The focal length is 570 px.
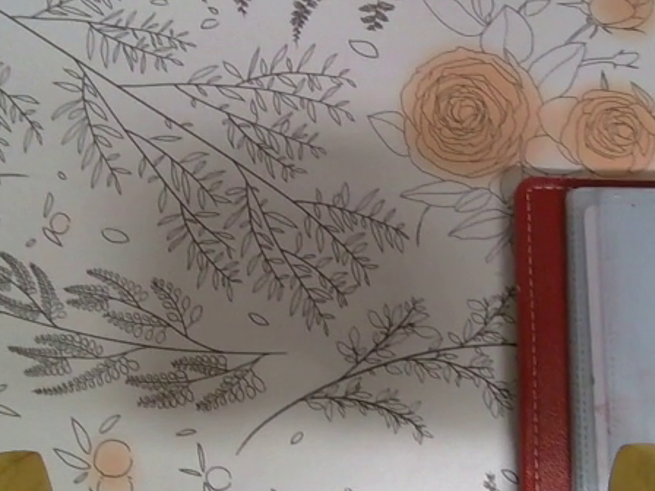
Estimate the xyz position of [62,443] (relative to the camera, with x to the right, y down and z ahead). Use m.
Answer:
(-0.073, 0.054, 0.153)

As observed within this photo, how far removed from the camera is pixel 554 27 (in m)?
0.170

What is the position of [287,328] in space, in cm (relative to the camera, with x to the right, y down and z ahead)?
(-1.1, 2.3, 15.7)

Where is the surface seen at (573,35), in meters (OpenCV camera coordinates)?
(0.072, -0.062, 0.170)

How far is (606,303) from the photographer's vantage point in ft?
0.479

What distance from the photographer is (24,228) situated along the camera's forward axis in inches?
6.37

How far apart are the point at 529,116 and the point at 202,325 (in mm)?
111

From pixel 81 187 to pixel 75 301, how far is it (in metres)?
0.033

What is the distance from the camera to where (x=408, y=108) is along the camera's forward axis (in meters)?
0.166

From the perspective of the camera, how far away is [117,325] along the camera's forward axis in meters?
0.157

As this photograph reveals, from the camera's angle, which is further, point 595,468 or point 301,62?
point 301,62

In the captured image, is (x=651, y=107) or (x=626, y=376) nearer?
(x=626, y=376)

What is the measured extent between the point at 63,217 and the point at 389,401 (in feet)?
0.347

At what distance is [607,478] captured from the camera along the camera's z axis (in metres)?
0.140

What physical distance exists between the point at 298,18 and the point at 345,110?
32 millimetres

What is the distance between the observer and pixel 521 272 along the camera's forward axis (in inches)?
6.15

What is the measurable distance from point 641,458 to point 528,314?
69 mm

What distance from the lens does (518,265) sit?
15.8 cm

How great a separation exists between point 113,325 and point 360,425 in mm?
74

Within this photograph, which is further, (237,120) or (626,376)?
(237,120)

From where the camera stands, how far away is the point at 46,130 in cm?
16.6
